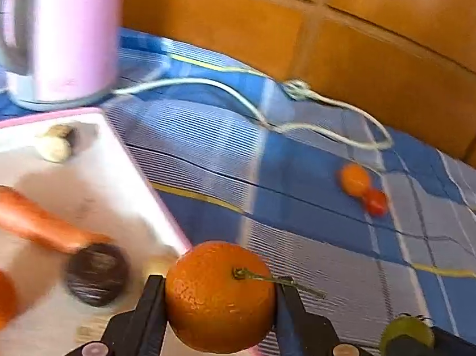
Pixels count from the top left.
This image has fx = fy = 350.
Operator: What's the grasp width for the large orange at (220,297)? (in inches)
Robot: 1.5 inches
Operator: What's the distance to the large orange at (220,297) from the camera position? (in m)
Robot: 0.100 metres
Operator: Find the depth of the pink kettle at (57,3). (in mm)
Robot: 285 millimetres
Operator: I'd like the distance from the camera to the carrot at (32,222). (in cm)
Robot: 20.8 centimetres
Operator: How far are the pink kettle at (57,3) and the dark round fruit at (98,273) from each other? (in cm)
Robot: 27.1 centimetres
